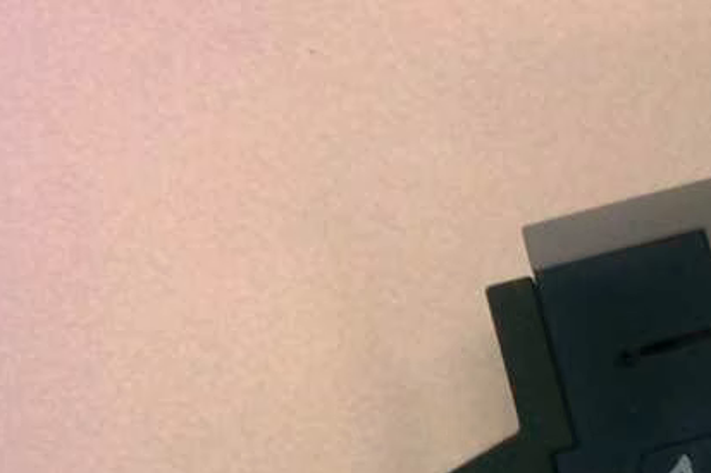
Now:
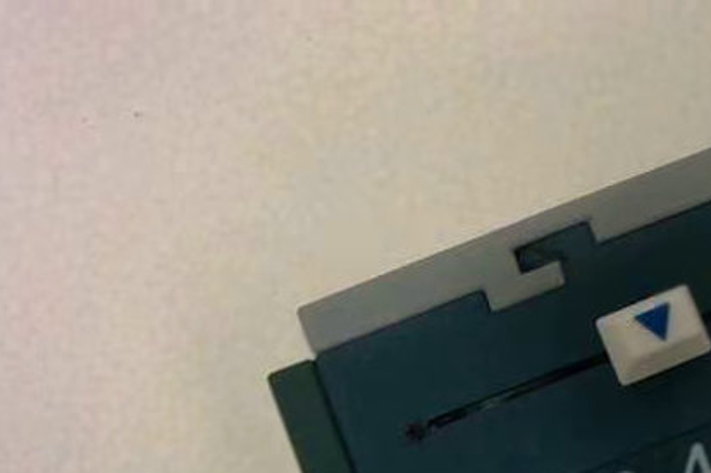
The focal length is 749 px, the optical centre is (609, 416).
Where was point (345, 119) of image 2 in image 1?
[512, 78]
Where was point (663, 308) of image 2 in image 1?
out of view
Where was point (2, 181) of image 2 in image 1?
[173, 101]
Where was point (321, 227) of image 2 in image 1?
[477, 178]
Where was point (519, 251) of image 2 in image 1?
out of view
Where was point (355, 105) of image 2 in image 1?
[523, 66]
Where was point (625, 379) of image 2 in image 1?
out of view
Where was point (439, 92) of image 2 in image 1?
[606, 62]
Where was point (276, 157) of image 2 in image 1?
[441, 106]
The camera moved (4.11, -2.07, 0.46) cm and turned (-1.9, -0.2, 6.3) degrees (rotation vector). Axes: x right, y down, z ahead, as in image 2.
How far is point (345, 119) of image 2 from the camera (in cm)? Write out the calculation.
In image 1: (512, 78)
Lens distortion: small
Corrected for the turn = (512, 78) rotated by (1.9, 0.2, -6.3) degrees = (475, 61)
Shift in x = 475 - 345 = 130 px
Pixels from centre = 475 - 609 = -134 px
Depth = (focal length * move right - pixels from centre * move ahead) / shift = (749 * 4.11 - (-134) * 0.46) / 130 = (3078.39 - (-61.64)) / 130 = 3140.03 / 130 = 24.2 cm
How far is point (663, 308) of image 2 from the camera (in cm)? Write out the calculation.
In image 1: out of view, so can't triangulate
Depth by eye ≈ 13.5 cm
